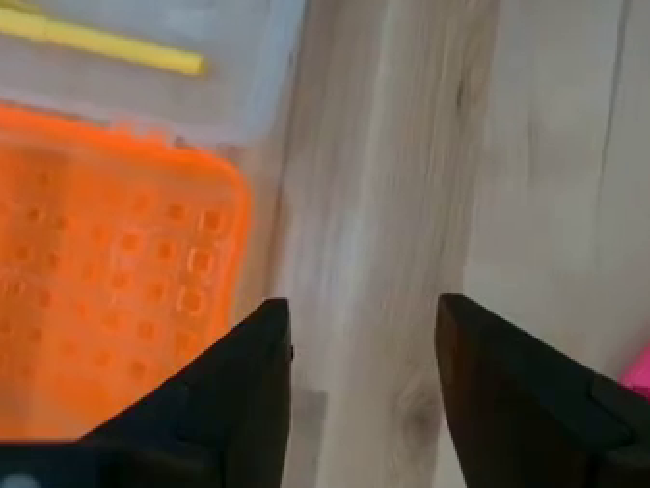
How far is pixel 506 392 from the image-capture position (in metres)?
0.077

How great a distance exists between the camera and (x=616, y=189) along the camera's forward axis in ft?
0.741

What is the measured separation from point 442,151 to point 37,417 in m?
0.204

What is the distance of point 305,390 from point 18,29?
20.4 centimetres

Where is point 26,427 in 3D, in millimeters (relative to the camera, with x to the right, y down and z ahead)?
(-129, 79, 268)

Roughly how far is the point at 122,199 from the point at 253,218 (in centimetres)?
5.9

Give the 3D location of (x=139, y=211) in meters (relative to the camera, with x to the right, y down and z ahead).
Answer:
(-0.079, -0.014, 0.264)

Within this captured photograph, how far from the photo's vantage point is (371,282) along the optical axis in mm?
245

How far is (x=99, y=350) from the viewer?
26.6 cm

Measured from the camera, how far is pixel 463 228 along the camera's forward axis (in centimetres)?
23.8

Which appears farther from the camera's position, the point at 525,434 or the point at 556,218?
the point at 556,218

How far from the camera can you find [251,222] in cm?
25.6

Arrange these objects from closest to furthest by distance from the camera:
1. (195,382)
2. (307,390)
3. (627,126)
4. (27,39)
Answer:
(195,382) < (627,126) < (307,390) < (27,39)

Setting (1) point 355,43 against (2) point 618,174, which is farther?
(1) point 355,43

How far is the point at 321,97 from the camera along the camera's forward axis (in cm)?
25.3

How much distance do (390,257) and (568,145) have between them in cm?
7.8

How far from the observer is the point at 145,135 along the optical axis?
22.9cm

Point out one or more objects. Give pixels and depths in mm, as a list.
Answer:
- orange lid (8, 282): 278 mm
